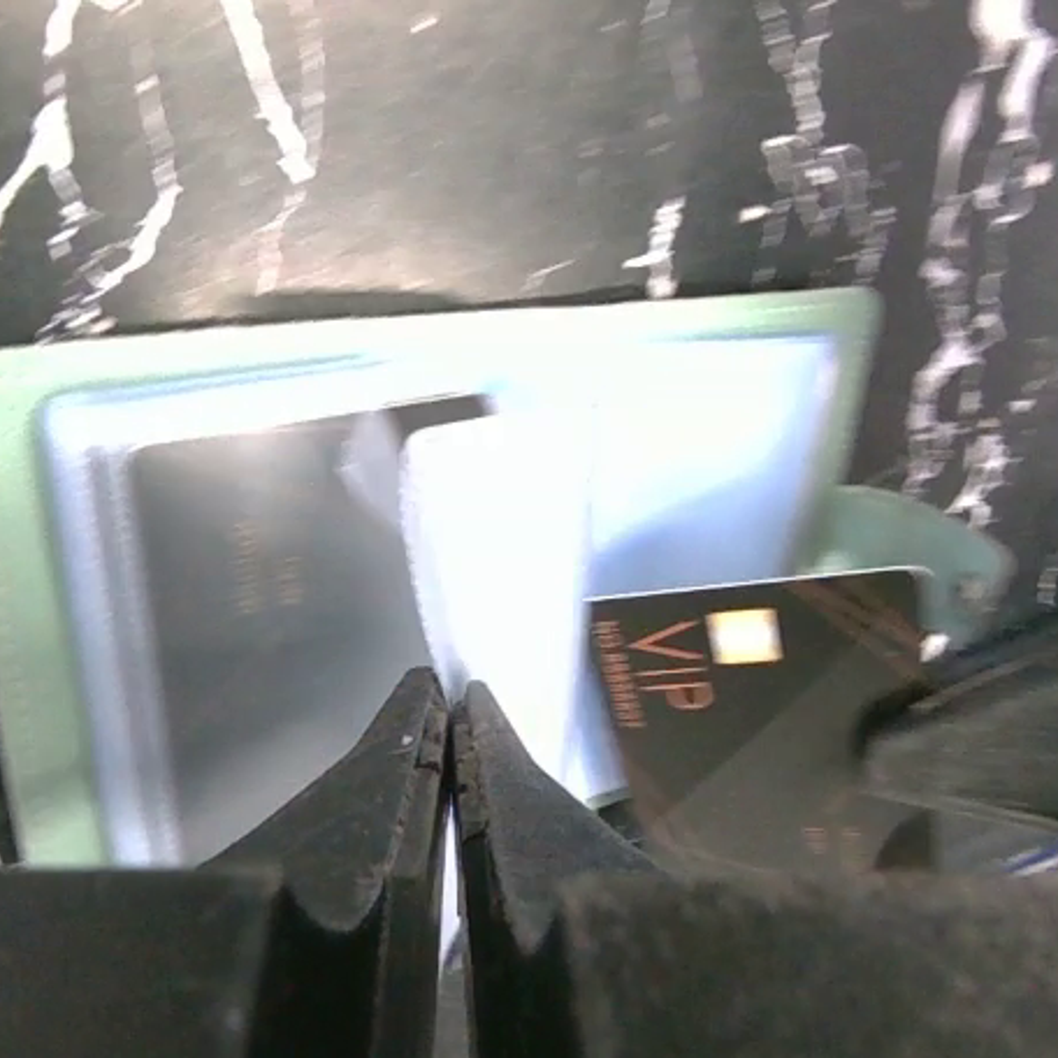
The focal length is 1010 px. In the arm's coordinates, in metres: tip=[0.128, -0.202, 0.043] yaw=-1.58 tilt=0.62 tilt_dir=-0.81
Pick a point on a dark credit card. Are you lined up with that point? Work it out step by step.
Dark credit card: pixel (743, 667)
Where the gripper would land, going straight down: (372, 602)
Offset right in the image ≈ 0.052 m
Offset up in the image ≈ -0.008 m
Image right, in the arm's axes = (cos(yaw), sin(yaw)) = (cos(-1.58), sin(-1.58)) = (-0.009, -1.000)
Image up, in the arm's axes = (-sin(yaw), cos(yaw)) = (1.000, -0.009)
Move = offset right × image right + offset up × image up = 0.052 × (-0.009, -1.000) + (-0.008) × (1.000, -0.009) = (-0.008, -0.052) m
Target = tip + move = (0.128, -0.202) + (-0.008, -0.052) = (0.120, -0.254) m
Distance to move = √((-0.008)² + (-0.052)²) = 0.053 m
Lined up (within 0.02 m)? 0.053 ≥ 0.02, so no
